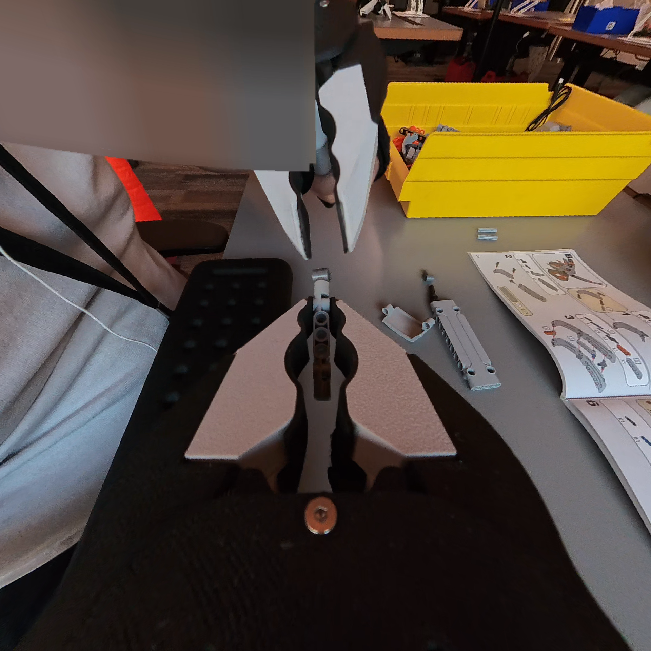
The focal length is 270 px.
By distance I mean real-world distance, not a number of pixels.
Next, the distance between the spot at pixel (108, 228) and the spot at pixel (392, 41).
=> About 1515 mm, straight-line.
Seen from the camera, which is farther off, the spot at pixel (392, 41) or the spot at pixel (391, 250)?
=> The spot at pixel (392, 41) lies farther out.
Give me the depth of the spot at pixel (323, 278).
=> Maybe 134 mm.
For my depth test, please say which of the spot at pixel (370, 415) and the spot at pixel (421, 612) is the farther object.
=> I think the spot at pixel (370, 415).
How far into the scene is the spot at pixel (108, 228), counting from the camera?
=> The camera is 232 mm from the spot at pixel (108, 228).
